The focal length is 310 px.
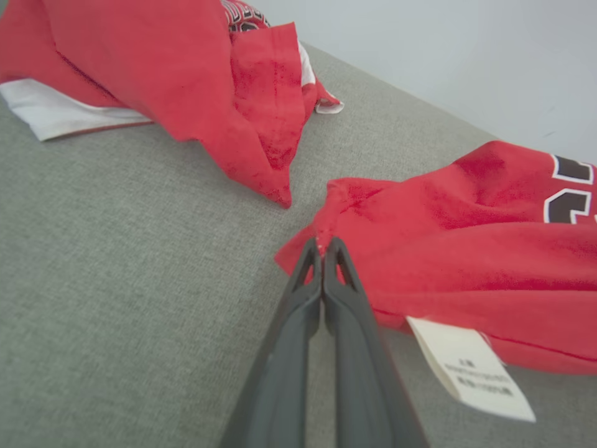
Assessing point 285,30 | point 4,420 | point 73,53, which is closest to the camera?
point 4,420

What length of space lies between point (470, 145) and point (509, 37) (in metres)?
0.265

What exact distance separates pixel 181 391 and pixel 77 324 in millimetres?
47

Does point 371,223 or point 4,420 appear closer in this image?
point 4,420

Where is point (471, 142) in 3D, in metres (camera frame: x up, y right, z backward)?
(0.084, 0.177, -0.297)

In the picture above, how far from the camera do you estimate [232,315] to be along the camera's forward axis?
0.131 metres

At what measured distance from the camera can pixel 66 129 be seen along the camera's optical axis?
0.157 meters

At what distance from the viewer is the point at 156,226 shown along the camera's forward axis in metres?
0.145

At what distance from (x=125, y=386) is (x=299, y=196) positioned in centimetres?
11.5

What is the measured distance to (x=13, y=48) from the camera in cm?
14.9

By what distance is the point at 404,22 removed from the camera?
0.434 meters

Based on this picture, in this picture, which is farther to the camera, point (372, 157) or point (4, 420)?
point (372, 157)

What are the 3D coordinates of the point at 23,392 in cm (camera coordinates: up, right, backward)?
(-5.6, -9.1, -10.2)

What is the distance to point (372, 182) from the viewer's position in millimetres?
177

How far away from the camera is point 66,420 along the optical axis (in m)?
0.101

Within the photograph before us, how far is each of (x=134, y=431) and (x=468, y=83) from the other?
57.3cm

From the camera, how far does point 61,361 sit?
0.110 meters
